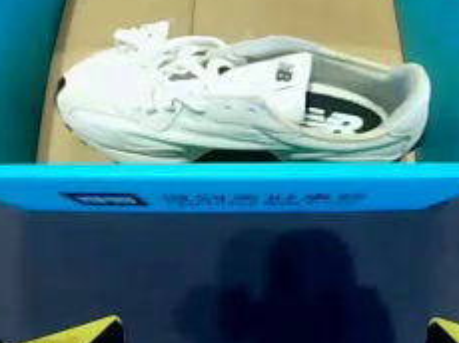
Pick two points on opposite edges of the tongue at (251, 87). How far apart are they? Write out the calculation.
Real size ~ 6.3 cm
Edges: (210, 87), (306, 87)
Size in pixels = 306 - 210 = 96 px
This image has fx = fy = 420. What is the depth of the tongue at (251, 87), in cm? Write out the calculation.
Depth = focal length * real size / size in pixels = 420 * 6.3 / 96 = 27.6 cm
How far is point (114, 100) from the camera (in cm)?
28.9
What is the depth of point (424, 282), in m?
0.35
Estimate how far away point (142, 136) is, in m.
0.29
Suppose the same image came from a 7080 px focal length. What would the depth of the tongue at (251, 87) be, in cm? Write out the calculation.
Depth = focal length * real size / size in pixels = 7080 * 6.3 / 96 = 464.6 cm
